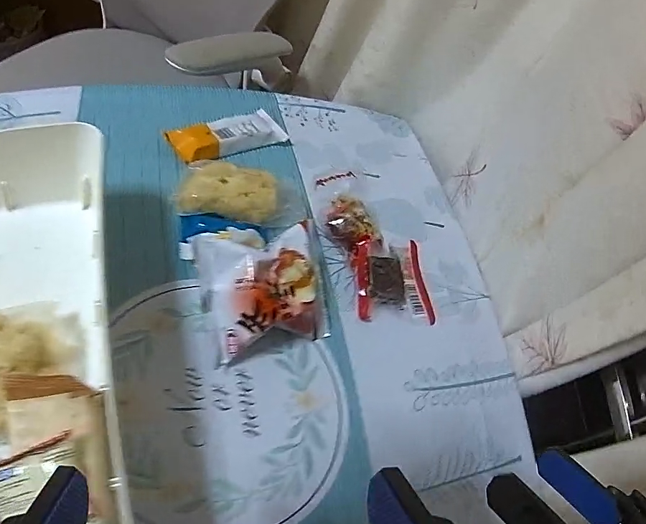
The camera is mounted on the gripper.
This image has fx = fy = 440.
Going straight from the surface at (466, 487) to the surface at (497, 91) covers 16.6 inches.
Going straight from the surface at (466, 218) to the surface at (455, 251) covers 2.1 inches.
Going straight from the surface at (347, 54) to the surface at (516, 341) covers 18.1 inches.
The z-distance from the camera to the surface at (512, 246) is 17.5 inches.
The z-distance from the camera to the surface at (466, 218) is 20.3 inches.
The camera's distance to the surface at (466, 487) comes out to 13.2 inches.
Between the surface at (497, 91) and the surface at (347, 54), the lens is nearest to the surface at (497, 91).
